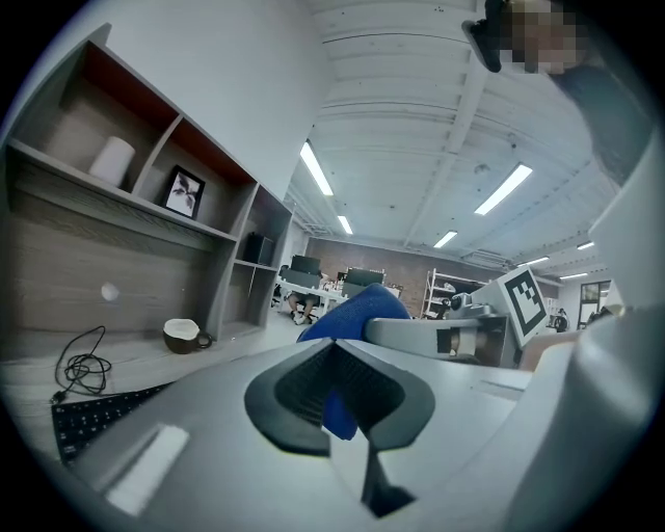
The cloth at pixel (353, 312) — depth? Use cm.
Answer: About 15.4 centimeters.
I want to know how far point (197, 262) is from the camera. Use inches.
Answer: About 17.4 inches.
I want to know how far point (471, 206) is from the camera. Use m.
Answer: About 2.392 meters.
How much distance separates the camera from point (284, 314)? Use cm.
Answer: About 329.5 centimeters.
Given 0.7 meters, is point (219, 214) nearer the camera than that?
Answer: Yes.
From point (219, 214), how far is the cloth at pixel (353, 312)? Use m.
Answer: About 0.584 meters.
